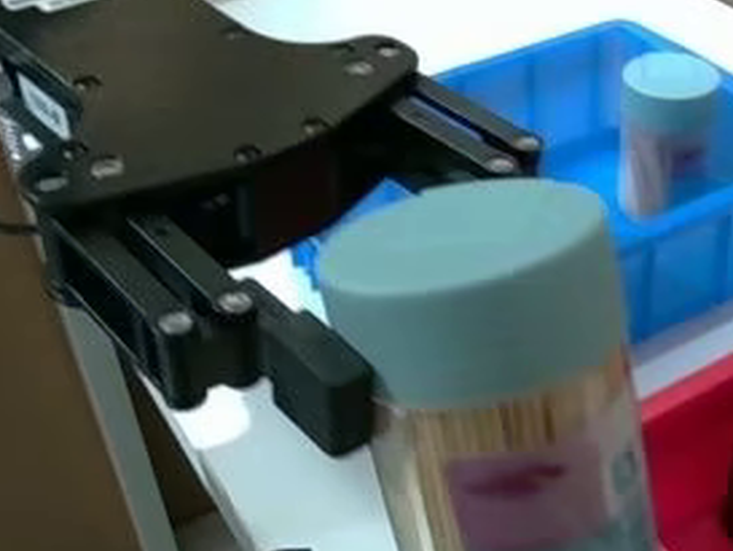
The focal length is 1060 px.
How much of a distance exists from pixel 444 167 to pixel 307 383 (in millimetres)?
69

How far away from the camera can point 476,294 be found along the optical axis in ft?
0.498

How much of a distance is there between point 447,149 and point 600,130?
16.62 inches

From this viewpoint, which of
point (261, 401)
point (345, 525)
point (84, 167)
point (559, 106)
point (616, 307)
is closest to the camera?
point (616, 307)

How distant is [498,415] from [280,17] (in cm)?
66.9

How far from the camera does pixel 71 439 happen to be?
1042mm

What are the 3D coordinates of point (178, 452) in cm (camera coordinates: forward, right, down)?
(108.2, -18.1, 17.4)

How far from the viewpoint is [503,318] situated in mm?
153

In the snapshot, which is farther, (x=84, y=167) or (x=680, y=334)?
(x=680, y=334)

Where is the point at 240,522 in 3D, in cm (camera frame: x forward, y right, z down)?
(43.4, -4.9, 9.8)

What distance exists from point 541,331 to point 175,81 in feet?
0.348

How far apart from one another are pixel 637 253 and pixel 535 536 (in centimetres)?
29.5

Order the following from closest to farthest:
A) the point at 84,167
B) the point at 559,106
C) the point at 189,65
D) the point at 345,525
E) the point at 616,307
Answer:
the point at 616,307
the point at 84,167
the point at 189,65
the point at 345,525
the point at 559,106

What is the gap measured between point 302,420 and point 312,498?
0.271 m

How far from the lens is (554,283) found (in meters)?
0.154

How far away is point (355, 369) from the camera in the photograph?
0.540ft

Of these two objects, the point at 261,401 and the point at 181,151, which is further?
the point at 261,401

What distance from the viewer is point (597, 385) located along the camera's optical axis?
16.3 centimetres

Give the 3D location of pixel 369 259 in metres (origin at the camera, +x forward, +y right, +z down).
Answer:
(0.170, 0.001, -0.003)

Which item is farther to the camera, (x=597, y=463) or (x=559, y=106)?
(x=559, y=106)

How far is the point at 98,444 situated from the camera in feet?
3.464

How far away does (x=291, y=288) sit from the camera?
1.762ft

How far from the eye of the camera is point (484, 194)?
0.598ft
